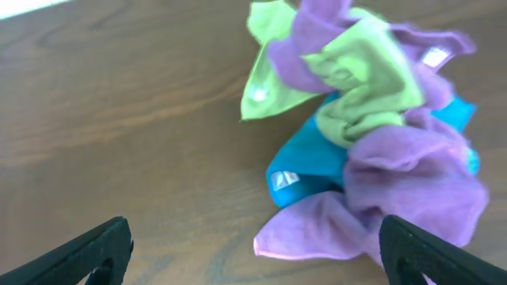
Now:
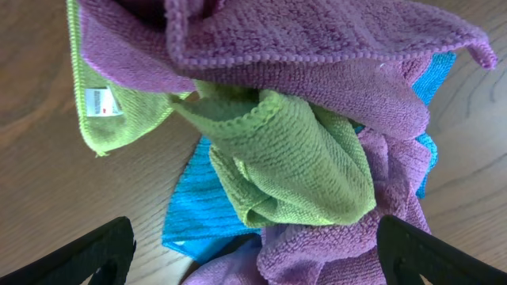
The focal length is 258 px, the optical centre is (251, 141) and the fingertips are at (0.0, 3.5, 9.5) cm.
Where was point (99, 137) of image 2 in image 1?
[250, 106]
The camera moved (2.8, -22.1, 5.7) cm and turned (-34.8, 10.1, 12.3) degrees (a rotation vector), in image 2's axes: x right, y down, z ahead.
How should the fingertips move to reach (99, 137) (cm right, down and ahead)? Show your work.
Match in image 1: (250, 106)
Lens distortion: small
Without the rotation = (250, 106) rotated by (34.8, -10.1, -12.3) degrees = (162, -90)
Parallax in y = -90 - 137 = -227 px
Pixels from centre = -90 - 141 = -231 px
Depth = (focal length · move down - pixels from centre · move ahead) / parallax = (258 · (-22.1) - (-231) · 5.7) / (-227) = (-5701.8 - (-1316.7)) / (-227) = -4385.1 / (-227) = 19.3 cm
Right of the camera = (x - centre x) · depth / focal length = (99 - 251) · 19.3 / 258 = -11.4 cm
Down from the camera = (y - centre y) · depth / focal length = (137 - 141) · 19.3 / 258 = -0.3 cm
Offset = (right, down, depth) - fingertips = (-11.4, -0.3, 19.3) - (0.0, 3.5, 9.5) = (-11.4, -3.8, 9.8) cm
Between the fingers? no
